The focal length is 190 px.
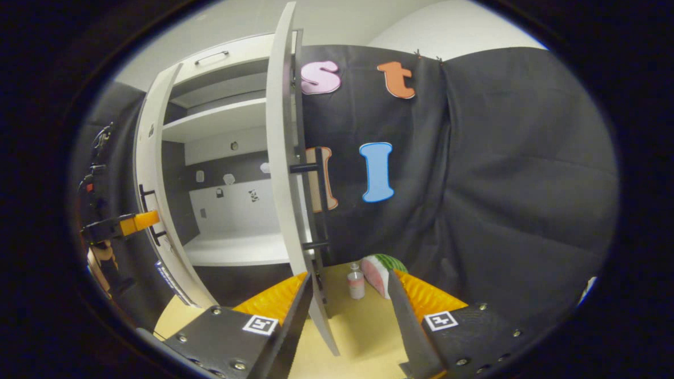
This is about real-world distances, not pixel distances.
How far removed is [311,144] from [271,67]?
0.627 m

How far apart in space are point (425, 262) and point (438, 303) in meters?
1.159

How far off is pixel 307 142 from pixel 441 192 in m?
0.726

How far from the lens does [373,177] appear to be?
0.822m

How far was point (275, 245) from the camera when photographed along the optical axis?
55.1 cm

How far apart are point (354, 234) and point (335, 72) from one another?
910mm

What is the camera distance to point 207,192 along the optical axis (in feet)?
1.900

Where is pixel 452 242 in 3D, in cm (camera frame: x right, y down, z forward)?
(66.0, 34.2, 85.9)

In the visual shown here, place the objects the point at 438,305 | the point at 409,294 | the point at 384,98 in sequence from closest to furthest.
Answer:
the point at 438,305 < the point at 409,294 < the point at 384,98

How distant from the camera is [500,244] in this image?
19.98 inches

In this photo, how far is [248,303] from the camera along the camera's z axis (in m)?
0.084

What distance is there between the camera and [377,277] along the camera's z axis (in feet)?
2.268

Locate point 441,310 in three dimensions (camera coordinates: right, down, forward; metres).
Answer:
(0.058, 0.076, 0.068)

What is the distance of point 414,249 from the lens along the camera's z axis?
96.8 cm

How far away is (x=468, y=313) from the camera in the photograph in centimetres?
5.2

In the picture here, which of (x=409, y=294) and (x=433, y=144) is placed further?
(x=433, y=144)

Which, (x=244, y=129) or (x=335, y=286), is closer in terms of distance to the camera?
(x=244, y=129)

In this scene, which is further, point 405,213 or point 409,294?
point 405,213

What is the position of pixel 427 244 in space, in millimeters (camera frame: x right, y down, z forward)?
(553, 379, 974)

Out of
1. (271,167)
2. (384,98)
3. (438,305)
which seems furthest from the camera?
(384,98)

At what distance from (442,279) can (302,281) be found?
1272 mm

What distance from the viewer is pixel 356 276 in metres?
0.683

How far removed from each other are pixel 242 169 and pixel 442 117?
0.927 metres
